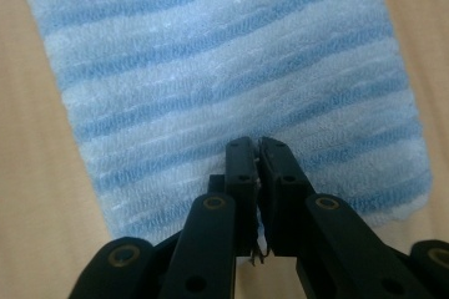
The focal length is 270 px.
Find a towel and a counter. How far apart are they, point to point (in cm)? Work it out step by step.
Towel: pixel (226, 69), depth ≈ 12.1 cm
Counter: pixel (1, 162), depth ≈ 11.4 cm
Difference in the image plane ≈ 10.4 cm
Depth difference = 12.1 - 11.4 = 0.7 cm
Total distance = sqrt(difference in the image plane^2 + depth difference^2) = sqrt(10.4^2 + 0.7^2) = 10.4 cm
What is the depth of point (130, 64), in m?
0.12
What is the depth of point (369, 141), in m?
0.12
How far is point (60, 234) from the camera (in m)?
0.12
